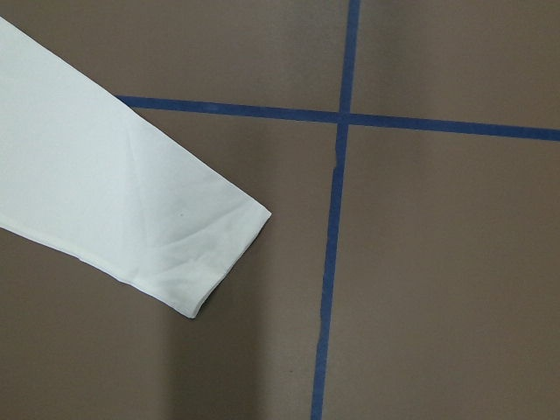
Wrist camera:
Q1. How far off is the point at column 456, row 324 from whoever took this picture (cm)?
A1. 36.0 centimetres

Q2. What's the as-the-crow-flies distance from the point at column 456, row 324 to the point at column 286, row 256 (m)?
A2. 0.162 metres

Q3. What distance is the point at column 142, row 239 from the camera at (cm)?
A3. 37.6 centimetres

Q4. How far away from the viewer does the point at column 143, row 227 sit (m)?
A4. 0.376 metres

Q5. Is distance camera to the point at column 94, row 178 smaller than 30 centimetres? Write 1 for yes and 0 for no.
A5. 0

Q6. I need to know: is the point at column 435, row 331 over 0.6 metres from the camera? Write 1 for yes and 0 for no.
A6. 0

